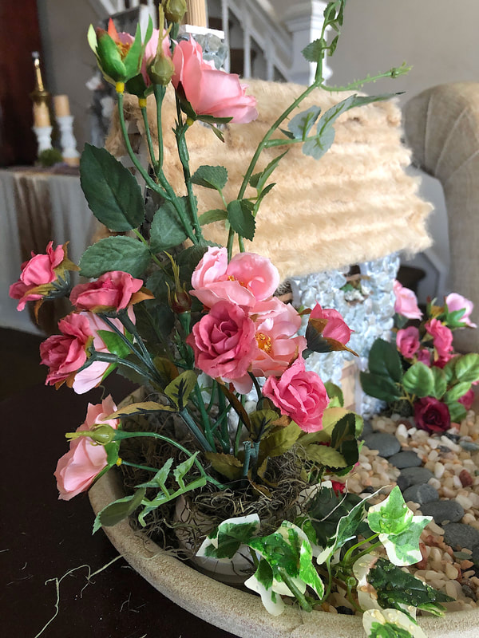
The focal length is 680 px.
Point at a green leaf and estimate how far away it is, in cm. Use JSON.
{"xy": [110, 190], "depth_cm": 31.1}
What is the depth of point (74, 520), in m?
0.414
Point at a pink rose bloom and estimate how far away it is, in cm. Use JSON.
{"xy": [85, 454], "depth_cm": 32.0}
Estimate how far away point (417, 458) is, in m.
0.501
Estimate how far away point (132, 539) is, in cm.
36.1
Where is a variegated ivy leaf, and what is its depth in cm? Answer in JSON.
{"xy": [397, 529], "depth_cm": 32.7}
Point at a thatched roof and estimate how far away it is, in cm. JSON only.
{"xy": [310, 187], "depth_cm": 46.2}
